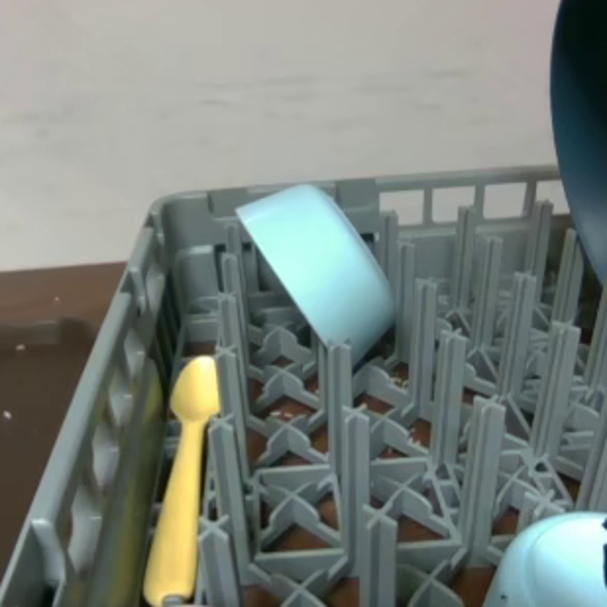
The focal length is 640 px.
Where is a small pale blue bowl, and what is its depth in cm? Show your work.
Position in the image: (305, 236)
Opposite edges: (275, 195), (376, 340)
Size in pixels = sqrt((376 - 275)^2 + (340 - 195)^2) = 177 px
Physical size: about 10.4 cm
Distance = focal length * physical size / size in pixels = 640 * 10.4 / 177 = 37.6 cm
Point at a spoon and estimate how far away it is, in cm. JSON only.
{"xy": [195, 395], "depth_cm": 36.7}
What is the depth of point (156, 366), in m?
0.370
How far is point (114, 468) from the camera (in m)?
0.270
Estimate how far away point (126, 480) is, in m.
0.284
